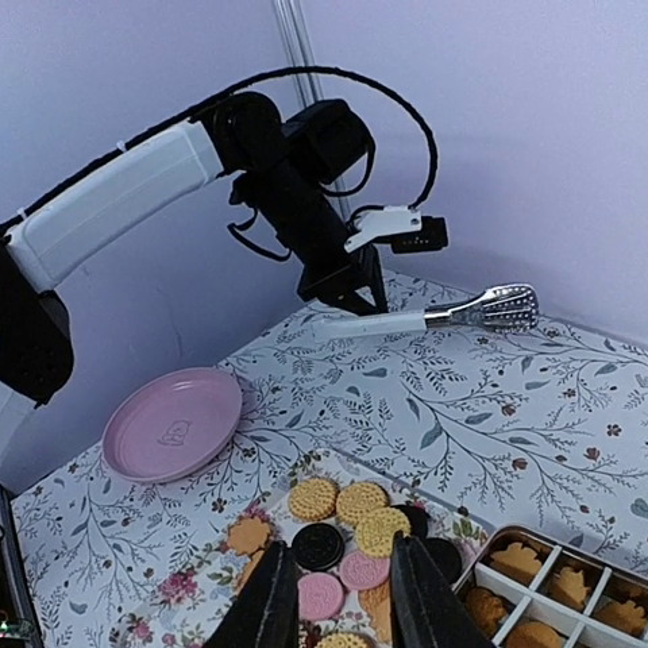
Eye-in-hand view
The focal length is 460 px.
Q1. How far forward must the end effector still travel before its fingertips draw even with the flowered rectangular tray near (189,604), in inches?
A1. 5.7 in or so.

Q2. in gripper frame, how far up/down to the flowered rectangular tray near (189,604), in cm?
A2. The gripper should go 29.1 cm down.

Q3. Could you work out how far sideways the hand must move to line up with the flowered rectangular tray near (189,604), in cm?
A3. Probably 13.2 cm to the left.

